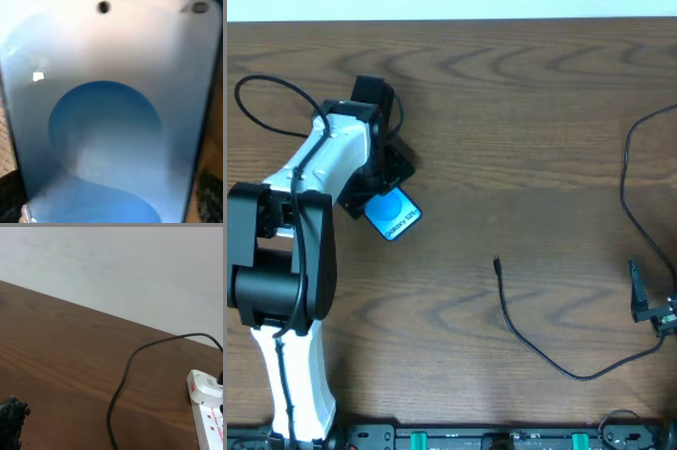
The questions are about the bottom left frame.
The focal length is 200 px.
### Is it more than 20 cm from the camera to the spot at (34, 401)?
Yes

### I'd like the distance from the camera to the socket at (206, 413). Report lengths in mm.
Depth: 311 mm.

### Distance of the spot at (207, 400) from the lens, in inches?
12.5 in, roughly.

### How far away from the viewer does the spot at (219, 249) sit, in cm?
It's 49.2 cm away.

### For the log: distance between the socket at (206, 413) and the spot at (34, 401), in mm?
Estimated: 263 mm.

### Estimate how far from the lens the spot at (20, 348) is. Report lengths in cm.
It's roughly 39.0 cm from the lens.

